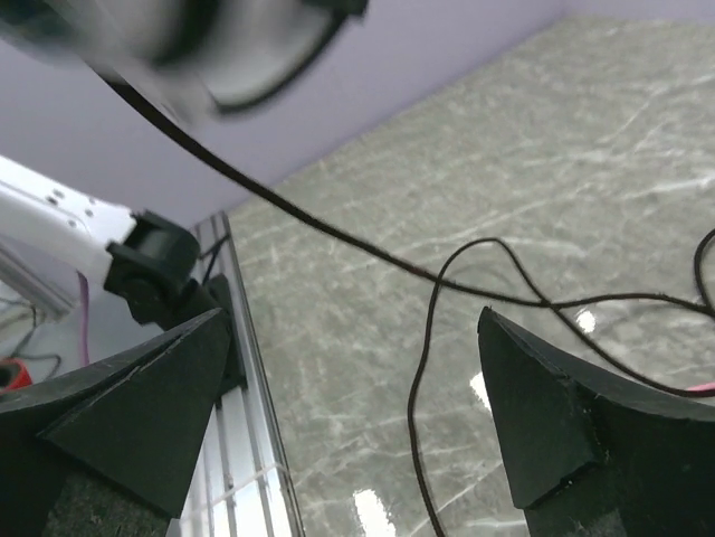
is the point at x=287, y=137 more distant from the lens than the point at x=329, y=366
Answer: Yes.
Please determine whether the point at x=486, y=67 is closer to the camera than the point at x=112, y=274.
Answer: No.
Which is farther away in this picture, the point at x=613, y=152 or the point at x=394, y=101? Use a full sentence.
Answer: Comparing the point at x=394, y=101 and the point at x=613, y=152, the more distant object is the point at x=394, y=101.
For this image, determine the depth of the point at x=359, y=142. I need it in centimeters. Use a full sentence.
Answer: In this image, the depth of the point at x=359, y=142 is roughly 74.0cm.
